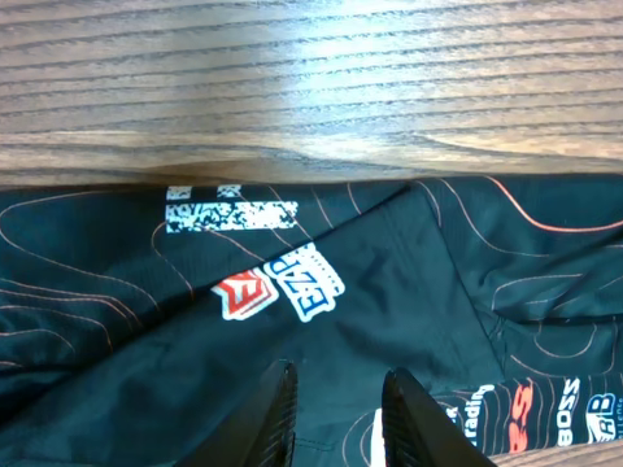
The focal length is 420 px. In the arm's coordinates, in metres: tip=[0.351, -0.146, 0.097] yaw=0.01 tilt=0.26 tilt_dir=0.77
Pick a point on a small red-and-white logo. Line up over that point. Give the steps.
Small red-and-white logo: pixel (247, 292)
Where the gripper would land: (301, 259)
Offset right in the image: about -0.023 m
Offset up in the image: about -0.015 m
Image right, in the arm's axes = (cos(yaw), sin(yaw)) = (cos(0.01), sin(0.01)) = (1.000, 0.010)
Image up, in the arm's axes = (-sin(yaw), cos(yaw)) = (-0.010, 1.000)
Move = offset right * image right + offset up * image up = -0.023 * (1.000, 0.010) + (-0.015) * (-0.010, 1.000) = (-0.023, -0.015) m
New position = tip + move = (0.351, -0.146) + (-0.023, -0.015) = (0.328, -0.161) m
Distance to move = sqrt((-0.023)^2 + (-0.015)^2) = 0.027 m
Lined up already (within 0.02 m)? 0.027 >= 0.02, so no
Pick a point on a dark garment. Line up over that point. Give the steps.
Dark garment: pixel (553, 292)
Where the gripper would land: (301, 259)
Offset right in the image: about 0.129 m
Offset up in the image: about -0.027 m
Image right, in the arm's axes = (cos(yaw), sin(yaw)) = (cos(0.01), sin(0.01)) = (1.000, 0.010)
Image up, in the arm's axes = (-sin(yaw), cos(yaw)) = (-0.010, 1.000)
Move = offset right * image right + offset up * image up = 0.129 * (1.000, 0.010) + (-0.027) * (-0.010, 1.000) = (0.129, -0.026) m
New position = tip + move = (0.351, -0.146) + (0.129, -0.026) = (0.480, -0.172) m
Distance to move = sqrt(0.129^2 + (-0.026)^2) = 0.132 m
Lined up already (within 0.02 m)? 0.132 >= 0.02, so no
